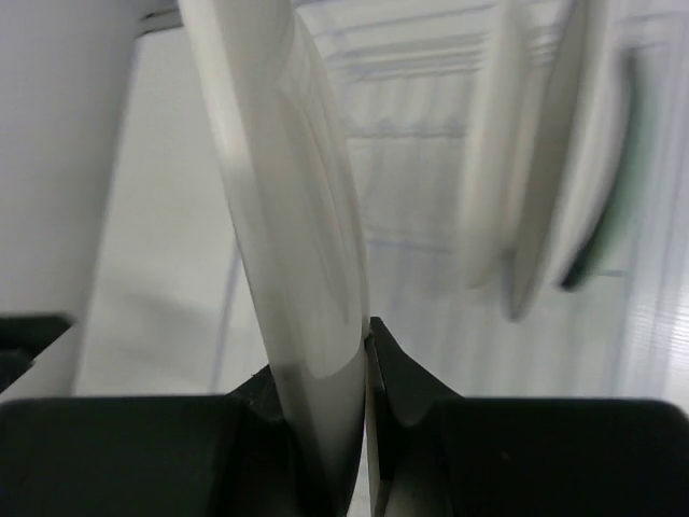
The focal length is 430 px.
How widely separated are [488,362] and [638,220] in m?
0.160

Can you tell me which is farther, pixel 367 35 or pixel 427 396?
pixel 367 35

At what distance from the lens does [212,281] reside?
537 mm

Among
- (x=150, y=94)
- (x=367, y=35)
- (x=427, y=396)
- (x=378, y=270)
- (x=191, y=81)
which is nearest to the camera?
(x=427, y=396)

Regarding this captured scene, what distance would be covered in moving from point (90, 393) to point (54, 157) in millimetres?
381

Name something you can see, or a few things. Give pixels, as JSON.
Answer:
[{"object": "racked plates", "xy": [516, 162]}]

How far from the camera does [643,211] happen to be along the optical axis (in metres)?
0.316

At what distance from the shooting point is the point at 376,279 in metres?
0.422

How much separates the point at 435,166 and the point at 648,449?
1.289 ft

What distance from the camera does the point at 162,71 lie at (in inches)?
25.32

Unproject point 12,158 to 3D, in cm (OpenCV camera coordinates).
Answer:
(-51.5, -15.9, 63.4)

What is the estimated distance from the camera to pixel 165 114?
62.7cm

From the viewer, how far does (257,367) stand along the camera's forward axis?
0.483 m

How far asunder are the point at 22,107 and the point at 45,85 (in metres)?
0.050

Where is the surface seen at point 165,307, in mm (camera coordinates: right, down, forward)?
(-256, 60, 577)

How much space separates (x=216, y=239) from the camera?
0.541 m

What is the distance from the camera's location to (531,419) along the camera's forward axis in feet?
0.107

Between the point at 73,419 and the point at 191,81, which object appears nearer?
the point at 73,419
